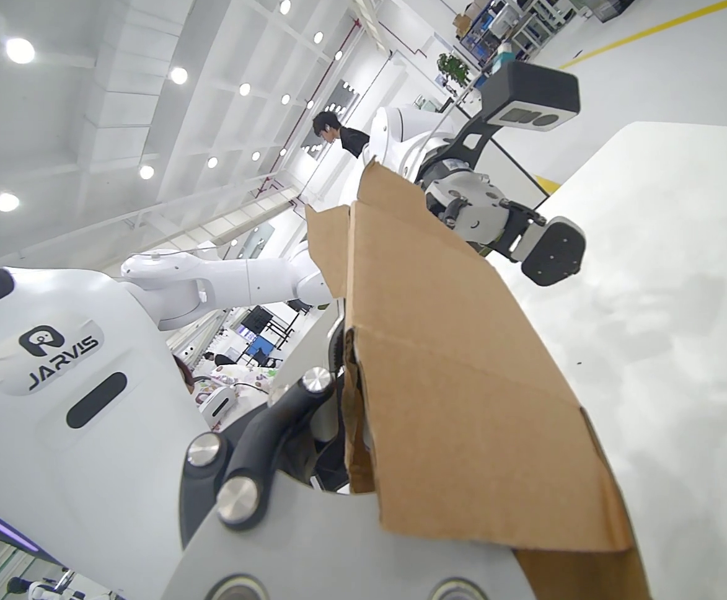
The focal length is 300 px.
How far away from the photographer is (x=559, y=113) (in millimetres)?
204

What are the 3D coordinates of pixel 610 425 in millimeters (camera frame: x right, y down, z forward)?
(223, 114, 255)

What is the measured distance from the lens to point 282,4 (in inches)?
170.50

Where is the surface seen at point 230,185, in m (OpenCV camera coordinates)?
(-3.018, -2.583, 6.544)

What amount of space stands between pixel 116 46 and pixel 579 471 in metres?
5.23

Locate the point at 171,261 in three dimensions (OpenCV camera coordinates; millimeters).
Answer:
(-325, -65, 487)

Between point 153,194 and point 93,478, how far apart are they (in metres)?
6.21

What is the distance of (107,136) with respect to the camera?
3831 millimetres

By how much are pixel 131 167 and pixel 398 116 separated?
577.7 cm

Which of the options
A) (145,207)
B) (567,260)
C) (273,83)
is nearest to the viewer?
(567,260)

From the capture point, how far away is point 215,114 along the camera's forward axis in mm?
4987

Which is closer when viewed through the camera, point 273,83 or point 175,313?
point 175,313

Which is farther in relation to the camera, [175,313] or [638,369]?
[175,313]

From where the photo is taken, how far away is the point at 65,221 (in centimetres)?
402.3

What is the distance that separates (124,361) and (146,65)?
5244 mm

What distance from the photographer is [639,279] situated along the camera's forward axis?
0.31 metres

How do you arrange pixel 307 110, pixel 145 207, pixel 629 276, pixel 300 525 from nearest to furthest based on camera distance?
pixel 300 525 → pixel 629 276 → pixel 145 207 → pixel 307 110

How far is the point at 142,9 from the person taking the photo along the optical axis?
3.04 meters

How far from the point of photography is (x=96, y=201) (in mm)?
4247

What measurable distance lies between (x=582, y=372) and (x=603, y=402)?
0.04m

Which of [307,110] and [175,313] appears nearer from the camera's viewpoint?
[175,313]

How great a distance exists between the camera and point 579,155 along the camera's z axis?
1551 millimetres

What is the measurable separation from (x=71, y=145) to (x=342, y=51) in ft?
17.26
